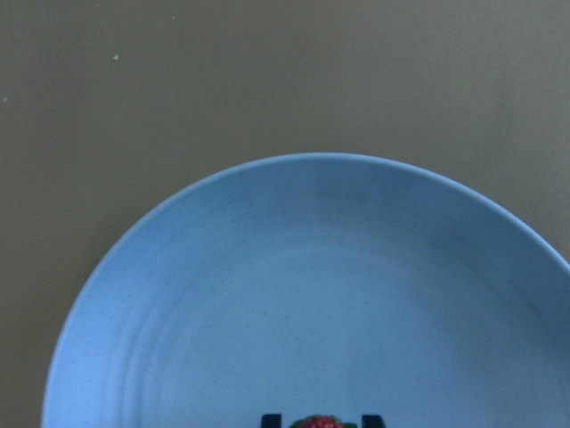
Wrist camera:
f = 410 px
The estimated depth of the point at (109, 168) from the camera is 20.1 cm.
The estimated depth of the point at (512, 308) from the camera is 16.0 cm.
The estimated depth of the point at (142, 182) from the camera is 19.8 cm.
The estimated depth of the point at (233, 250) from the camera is 17.9 cm.
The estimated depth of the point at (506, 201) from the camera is 17.2 cm.
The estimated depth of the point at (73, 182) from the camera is 20.4 cm.
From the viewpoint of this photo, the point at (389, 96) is 18.2 cm away.
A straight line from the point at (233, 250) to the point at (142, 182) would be 5.8 cm long.
